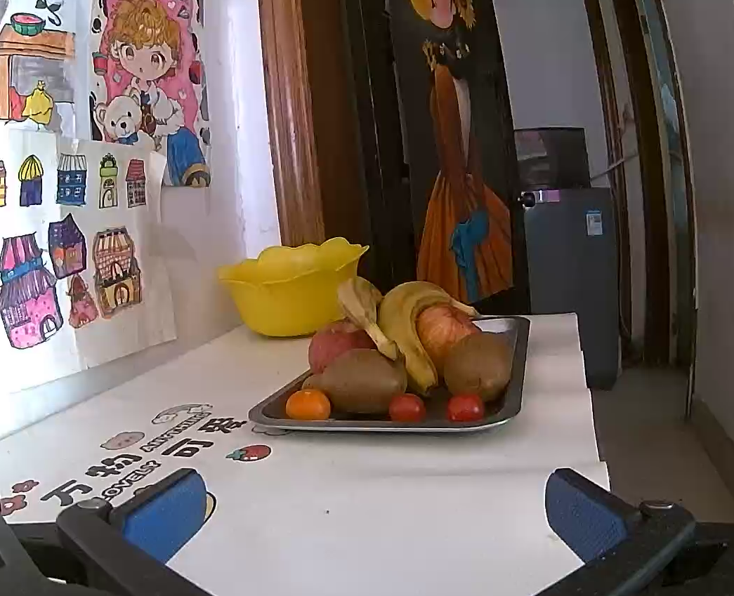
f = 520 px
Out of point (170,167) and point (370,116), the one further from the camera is point (370,116).
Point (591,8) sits 223.3cm from the camera.
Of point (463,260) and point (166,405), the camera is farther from point (463,260).
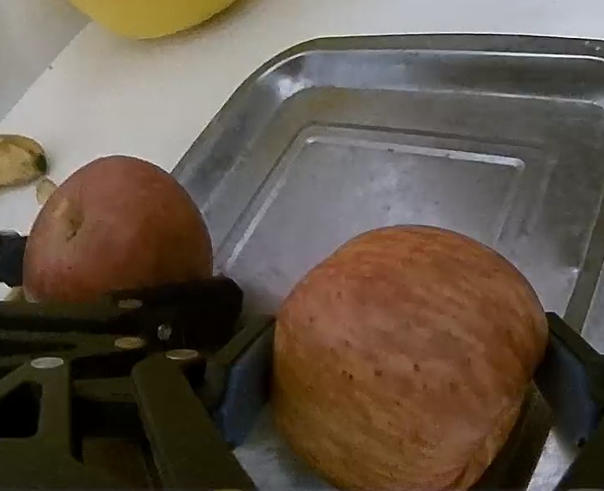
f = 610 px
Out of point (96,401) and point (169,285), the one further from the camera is point (169,285).
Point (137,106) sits 36.0cm from the camera.
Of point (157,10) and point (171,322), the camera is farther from point (157,10).
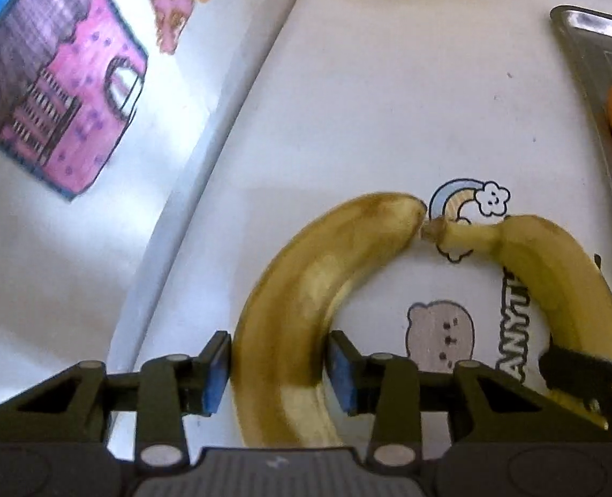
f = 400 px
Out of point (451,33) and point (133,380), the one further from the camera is point (451,33).
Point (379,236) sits 15.8cm from the camera.
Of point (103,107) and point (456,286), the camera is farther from point (456,286).
